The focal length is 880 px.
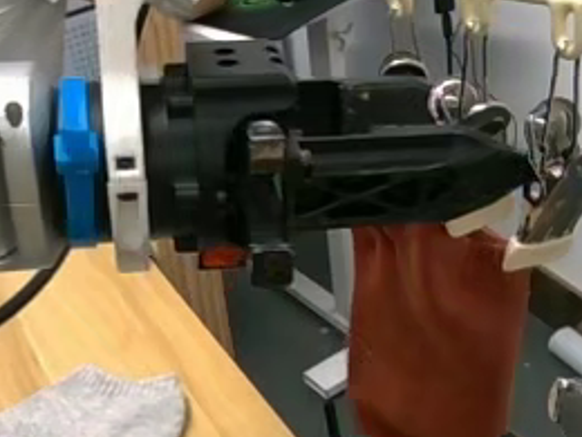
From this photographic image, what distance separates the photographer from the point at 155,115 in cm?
24.7

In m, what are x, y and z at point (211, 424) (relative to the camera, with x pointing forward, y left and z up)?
(0.473, 0.044, -0.114)

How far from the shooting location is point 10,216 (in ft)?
0.795

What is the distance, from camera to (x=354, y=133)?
28.7cm

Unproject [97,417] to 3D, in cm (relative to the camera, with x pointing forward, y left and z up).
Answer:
(47.2, 10.8, -11.2)

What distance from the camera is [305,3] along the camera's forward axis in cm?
110.7

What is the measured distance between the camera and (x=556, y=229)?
28.4 cm

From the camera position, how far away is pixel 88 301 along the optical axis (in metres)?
0.580

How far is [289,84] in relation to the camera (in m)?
0.254

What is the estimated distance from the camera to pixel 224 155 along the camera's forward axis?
0.249 meters

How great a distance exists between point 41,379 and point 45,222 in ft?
0.981

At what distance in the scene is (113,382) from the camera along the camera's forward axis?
0.497 metres

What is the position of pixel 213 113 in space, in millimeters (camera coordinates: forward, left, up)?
(249, 22, 29)

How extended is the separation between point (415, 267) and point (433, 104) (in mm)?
87
